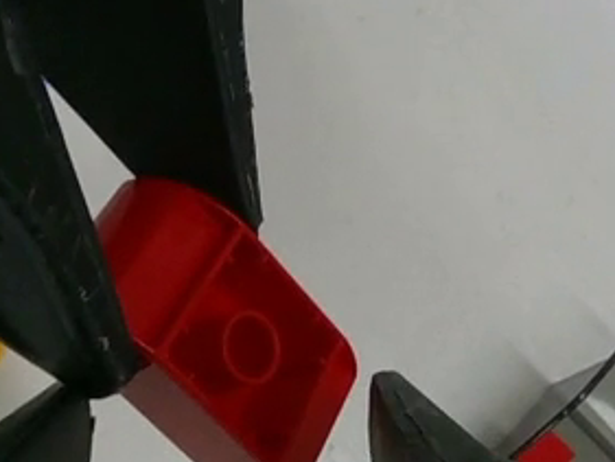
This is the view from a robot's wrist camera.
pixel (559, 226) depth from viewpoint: 17.3 in.
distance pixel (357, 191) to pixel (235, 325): 11.0 in.
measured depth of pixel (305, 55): 17.5 in.
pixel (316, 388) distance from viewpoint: 6.1 in.
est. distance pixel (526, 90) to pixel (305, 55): 4.7 in.
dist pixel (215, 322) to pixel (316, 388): 0.9 in.
